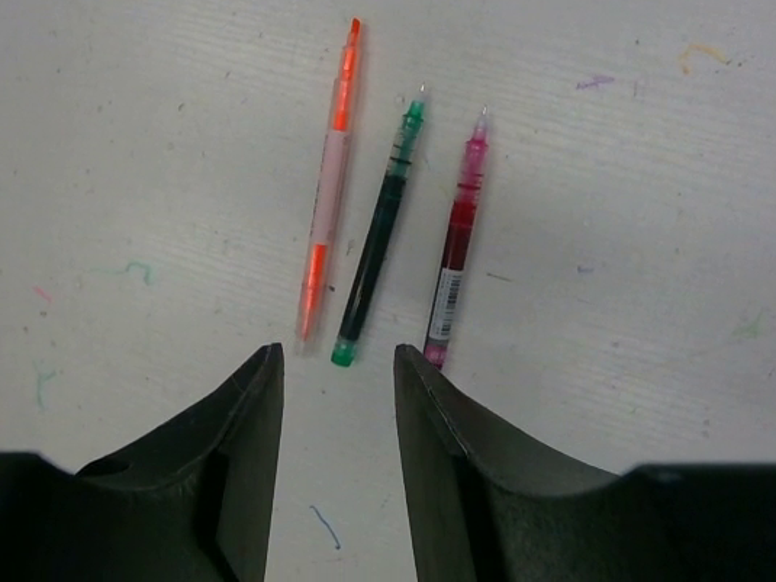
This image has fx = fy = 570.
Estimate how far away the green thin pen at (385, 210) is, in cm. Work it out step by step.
Real size ≈ 12.2 cm
Endpoints: (341, 364), (423, 84)
Apparent size = √((423 - 341)² + (364 - 84)²) = 292 px
Distance from the camera = focal length × real size / apparent size = 570 × 12.2 / 292 = 23.8 cm
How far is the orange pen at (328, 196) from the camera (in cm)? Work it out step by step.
Real size ≈ 14.3 cm
Endpoints: (303, 350), (358, 20)
Apparent size = √((358 - 303)² + (350 - 20)²) = 335 px
Distance from the camera = focal length × real size / apparent size = 570 × 14.3 / 335 = 24.3 cm
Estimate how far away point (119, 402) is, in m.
0.291
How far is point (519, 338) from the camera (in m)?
0.234
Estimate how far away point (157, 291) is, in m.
0.276
